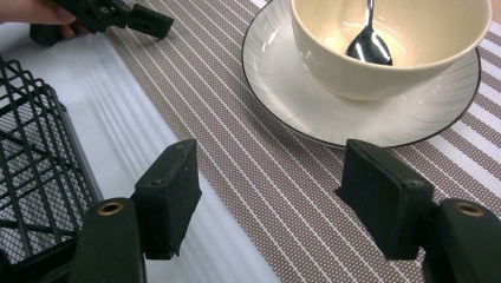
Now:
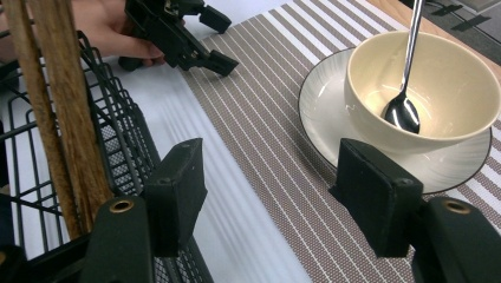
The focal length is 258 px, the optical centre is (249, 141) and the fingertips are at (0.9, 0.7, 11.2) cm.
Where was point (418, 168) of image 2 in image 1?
[396, 116]
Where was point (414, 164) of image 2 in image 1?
[390, 112]
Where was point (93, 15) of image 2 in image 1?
out of view
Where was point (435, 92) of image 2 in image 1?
[406, 20]
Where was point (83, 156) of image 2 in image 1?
out of view
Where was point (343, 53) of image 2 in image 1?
out of view
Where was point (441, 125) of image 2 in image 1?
[418, 54]
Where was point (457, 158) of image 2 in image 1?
[439, 99]
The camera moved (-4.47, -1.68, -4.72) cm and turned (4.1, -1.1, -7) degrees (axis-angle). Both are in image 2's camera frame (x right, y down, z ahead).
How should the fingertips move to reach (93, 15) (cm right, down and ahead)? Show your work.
Same point in image 1: out of view, so can't triangulate
Depth ≈ 26.7 cm
Right of the camera ≈ -16.3 cm
Down from the camera ≈ -13.2 cm
Offset = (right, down, depth) - fingertips = (-16.3, -13.2, 26.7) - (0.9, 0.7, 11.2) = (-17.2, -13.9, 15.5) cm
Between the fingers? no
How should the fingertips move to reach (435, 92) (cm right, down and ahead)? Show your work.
Same point in image 1: (406, 20)
Lens distortion: small
Without the rotation = (406, 20) rotated by (-4.1, 1.1, 7) degrees = (421, 60)
Disparity in y = 60 - 92 = -32 px
Pixels from centre = 60 - 141 = -81 px
Depth = (focal length × move down - pixels from centre × move ahead) / disparity = (258 × (-1.68) - (-81) × (-4.72)) / (-32) = (-433.44 - 382.32) / (-32) = -815.76 / (-32) = 25.5 cm
Right of the camera ≈ 18.6 cm
Down from the camera ≈ -4.9 cm
Offset = (right, down, depth) - fingertips = (18.6, -4.9, 25.5) - (0.9, 0.7, 11.2) = (17.7, -5.6, 14.3) cm
Between the fingers? no
